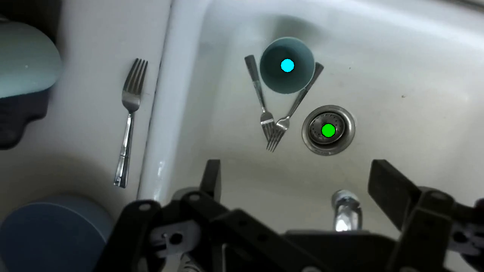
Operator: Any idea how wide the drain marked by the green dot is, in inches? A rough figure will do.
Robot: About 5 inches across.
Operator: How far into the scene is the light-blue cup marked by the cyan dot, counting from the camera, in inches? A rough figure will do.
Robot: About 21 inches from the camera.
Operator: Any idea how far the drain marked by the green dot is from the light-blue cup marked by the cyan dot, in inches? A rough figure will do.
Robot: Close to 7 inches.
